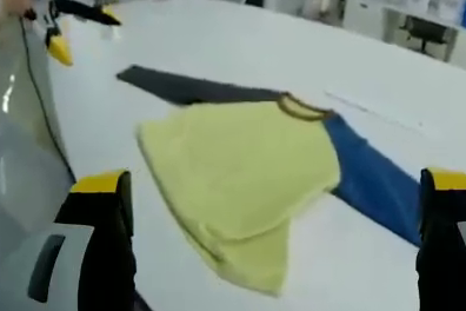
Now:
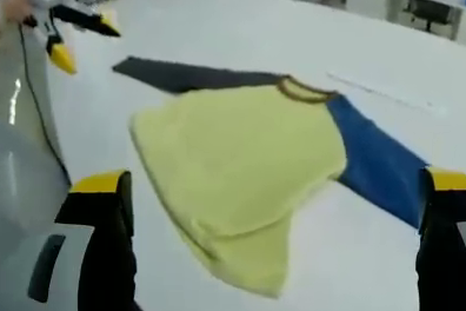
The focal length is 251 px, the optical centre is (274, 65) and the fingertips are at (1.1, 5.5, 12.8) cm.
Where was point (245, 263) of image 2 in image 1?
[249, 265]
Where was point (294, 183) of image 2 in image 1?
[292, 194]
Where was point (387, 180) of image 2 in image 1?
[380, 195]
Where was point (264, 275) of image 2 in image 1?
[266, 275]
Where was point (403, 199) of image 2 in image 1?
[394, 213]
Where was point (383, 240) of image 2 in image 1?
[374, 249]
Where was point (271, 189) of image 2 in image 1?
[271, 198]
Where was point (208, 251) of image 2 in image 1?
[215, 254]
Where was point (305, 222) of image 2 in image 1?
[302, 231]
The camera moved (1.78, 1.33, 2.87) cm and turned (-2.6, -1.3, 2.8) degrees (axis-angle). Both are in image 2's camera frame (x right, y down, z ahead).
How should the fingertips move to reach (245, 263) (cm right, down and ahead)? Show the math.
Match in image 1: (249, 265)
Lens distortion: too large to triangulate
Depth by eye: about 20.5 cm
Right of the camera: about -3.1 cm
Down from the camera: about 21.2 cm
Offset = (right, down, depth) - fingertips = (-3.1, 21.2, 20.5) - (1.1, 5.5, 12.8) = (-4.2, 15.7, 7.7) cm
Between the fingers? no
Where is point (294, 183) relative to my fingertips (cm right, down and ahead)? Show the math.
Match in image 1: (292, 194)
Lens distortion: too large to triangulate
Depth by eye: about 31.1 cm
Right of the camera: about 2.7 cm
Down from the camera: about 15.9 cm
Offset = (right, down, depth) - fingertips = (2.7, 15.9, 31.1) - (1.1, 5.5, 12.8) = (1.6, 10.4, 18.3) cm
Between the fingers? no
